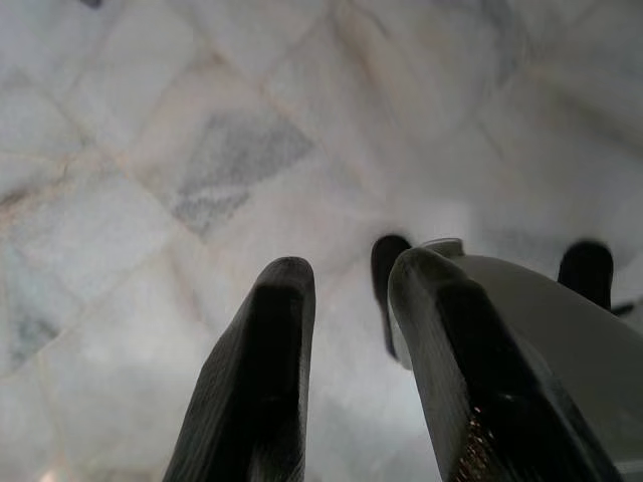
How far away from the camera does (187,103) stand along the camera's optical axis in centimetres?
68.9

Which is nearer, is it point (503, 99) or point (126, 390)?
point (503, 99)

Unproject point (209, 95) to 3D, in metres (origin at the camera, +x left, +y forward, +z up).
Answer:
(0.194, 0.684, 0.242)

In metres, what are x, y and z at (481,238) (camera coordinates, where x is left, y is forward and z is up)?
(-0.248, 0.644, 0.002)

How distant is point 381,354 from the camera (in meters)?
0.669

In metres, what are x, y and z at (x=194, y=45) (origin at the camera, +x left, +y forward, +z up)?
(0.220, 0.685, 0.327)

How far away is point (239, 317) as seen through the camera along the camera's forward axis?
0.073m

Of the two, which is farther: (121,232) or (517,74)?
(121,232)

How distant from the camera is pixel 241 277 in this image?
2.259ft

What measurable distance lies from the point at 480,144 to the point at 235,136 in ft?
1.304

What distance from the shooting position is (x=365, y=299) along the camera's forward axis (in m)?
0.667

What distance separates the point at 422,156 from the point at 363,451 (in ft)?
1.636

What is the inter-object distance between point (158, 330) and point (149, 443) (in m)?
0.206

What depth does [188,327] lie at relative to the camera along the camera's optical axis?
2.312 feet

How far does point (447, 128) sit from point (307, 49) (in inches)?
10.21

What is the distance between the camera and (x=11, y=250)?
0.743 metres

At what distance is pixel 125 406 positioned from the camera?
0.725m

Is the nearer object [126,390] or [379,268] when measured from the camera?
[379,268]

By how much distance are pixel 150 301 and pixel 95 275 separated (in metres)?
0.112

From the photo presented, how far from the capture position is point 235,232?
687mm

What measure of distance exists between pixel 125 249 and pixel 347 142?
428 mm
